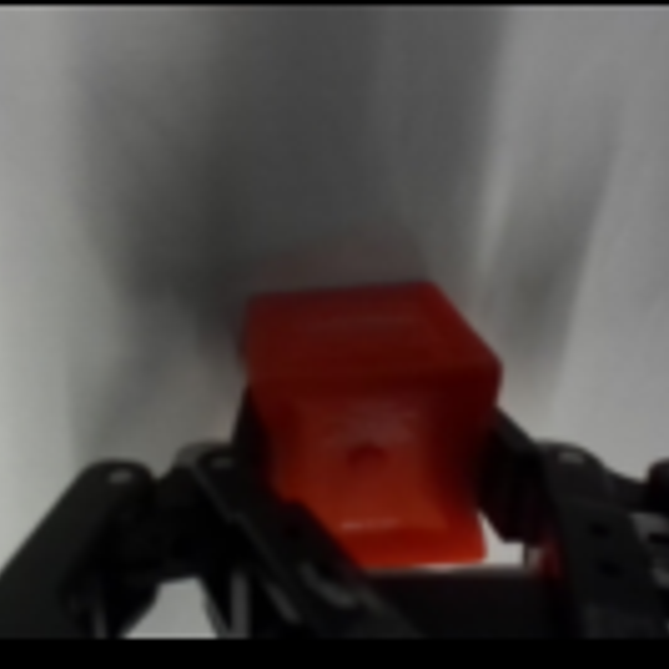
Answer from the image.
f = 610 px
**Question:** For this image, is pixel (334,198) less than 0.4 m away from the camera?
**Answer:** yes

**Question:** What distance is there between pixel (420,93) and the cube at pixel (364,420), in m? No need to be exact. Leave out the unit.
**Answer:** 0.09

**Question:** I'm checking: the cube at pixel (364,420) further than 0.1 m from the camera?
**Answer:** yes

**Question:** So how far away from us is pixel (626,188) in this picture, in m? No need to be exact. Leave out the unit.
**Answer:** 0.17

